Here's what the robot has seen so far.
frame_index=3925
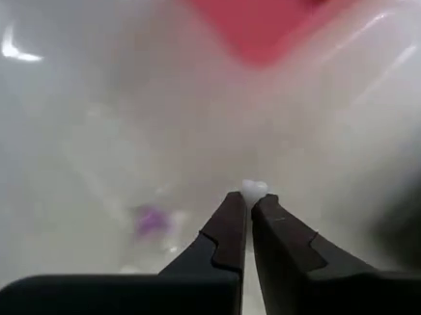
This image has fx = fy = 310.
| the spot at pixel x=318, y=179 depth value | 21.7 cm. |
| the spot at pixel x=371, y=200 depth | 21.5 cm. |
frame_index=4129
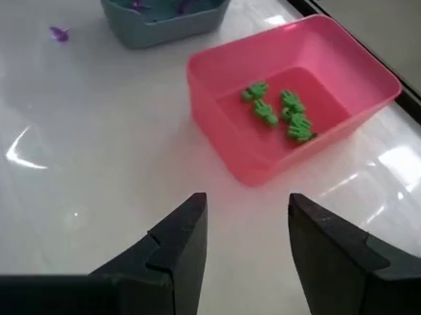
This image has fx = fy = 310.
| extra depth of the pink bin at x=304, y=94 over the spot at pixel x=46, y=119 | 5.4 cm. |
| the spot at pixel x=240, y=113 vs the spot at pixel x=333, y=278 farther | The spot at pixel x=240, y=113. |
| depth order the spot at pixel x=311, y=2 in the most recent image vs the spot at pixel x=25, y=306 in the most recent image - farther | The spot at pixel x=311, y=2 in the most recent image. |
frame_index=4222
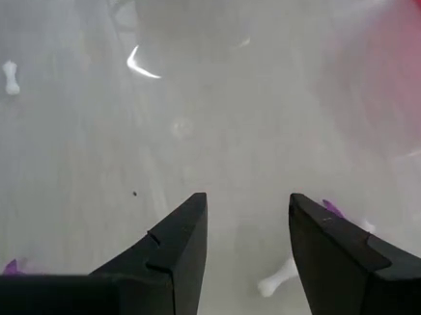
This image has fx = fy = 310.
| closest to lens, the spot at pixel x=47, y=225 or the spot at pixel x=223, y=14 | The spot at pixel x=47, y=225. |
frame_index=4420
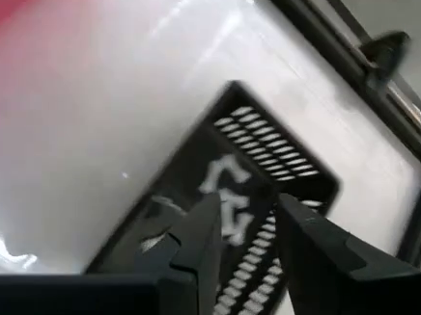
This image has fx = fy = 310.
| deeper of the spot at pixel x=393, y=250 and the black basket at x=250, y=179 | The spot at pixel x=393, y=250. |
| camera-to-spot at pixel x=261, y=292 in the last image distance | 21.0 cm. |
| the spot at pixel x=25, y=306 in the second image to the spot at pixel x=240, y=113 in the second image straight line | 31.5 cm. |
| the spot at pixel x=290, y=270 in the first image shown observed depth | 6.5 cm. |
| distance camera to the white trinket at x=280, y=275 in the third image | 17.4 cm. |
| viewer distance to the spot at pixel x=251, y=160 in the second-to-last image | 19.5 cm. |
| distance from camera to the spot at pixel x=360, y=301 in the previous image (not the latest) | 6.2 cm. |
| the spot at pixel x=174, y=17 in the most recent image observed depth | 24.1 cm. |
